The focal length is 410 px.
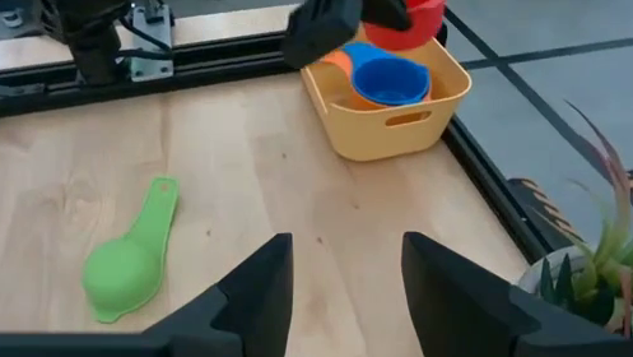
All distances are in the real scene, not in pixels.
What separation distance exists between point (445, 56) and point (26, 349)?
0.440 m

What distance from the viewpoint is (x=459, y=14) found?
238.4 cm

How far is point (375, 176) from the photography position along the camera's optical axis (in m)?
0.417

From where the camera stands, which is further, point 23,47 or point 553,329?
point 23,47

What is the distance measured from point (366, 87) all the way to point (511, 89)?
1.729 metres

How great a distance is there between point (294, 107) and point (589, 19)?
2.580m

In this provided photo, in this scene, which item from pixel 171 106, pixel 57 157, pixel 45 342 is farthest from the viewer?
pixel 171 106

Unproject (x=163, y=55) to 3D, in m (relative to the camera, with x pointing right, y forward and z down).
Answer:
(-0.189, 0.504, -0.152)

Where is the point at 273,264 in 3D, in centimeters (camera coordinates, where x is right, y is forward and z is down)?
(-0.9, 8.4, 1.7)

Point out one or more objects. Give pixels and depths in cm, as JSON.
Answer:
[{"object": "basket", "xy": [387, 119], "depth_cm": 38.0}]

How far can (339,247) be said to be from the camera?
36.1cm

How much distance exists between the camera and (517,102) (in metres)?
1.845

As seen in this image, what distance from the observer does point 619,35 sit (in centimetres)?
225.6

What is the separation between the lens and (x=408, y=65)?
1.442ft

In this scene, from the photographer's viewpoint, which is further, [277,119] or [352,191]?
[277,119]

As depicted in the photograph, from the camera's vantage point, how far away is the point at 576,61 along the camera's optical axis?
81.52 inches

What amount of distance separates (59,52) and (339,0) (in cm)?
47.8

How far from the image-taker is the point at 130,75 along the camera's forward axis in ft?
1.604
